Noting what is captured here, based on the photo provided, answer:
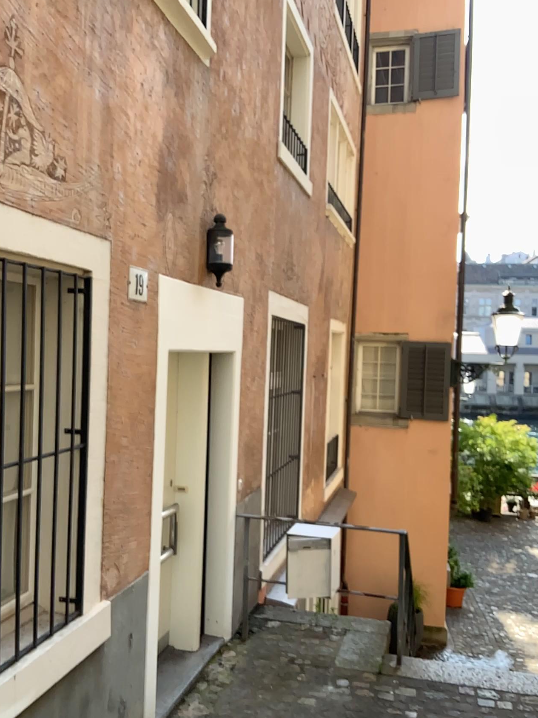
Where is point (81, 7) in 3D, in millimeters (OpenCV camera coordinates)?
(-728, -1362, 2675)

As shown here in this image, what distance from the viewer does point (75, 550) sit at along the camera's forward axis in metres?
2.85

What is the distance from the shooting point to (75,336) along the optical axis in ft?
9.32

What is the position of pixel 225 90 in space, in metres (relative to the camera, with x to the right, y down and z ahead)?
(-0.28, -1.69, 4.34)

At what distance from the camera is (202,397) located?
15.3 ft

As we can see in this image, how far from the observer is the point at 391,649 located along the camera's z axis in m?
4.75

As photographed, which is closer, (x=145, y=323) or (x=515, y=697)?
(x=145, y=323)

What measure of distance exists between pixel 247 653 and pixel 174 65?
3.67 m

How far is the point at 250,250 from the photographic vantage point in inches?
192

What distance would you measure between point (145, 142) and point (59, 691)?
7.93ft

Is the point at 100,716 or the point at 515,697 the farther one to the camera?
the point at 515,697

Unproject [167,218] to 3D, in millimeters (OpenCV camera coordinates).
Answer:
(-522, -721, 3535)

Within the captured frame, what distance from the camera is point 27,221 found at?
2377 millimetres

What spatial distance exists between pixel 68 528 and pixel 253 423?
7.46 ft

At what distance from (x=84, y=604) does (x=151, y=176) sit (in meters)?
1.98

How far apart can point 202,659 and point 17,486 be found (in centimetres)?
227

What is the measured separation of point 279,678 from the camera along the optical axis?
14.0 ft

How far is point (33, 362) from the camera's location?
282 cm

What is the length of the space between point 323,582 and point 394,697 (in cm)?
78

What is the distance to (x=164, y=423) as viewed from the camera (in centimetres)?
420
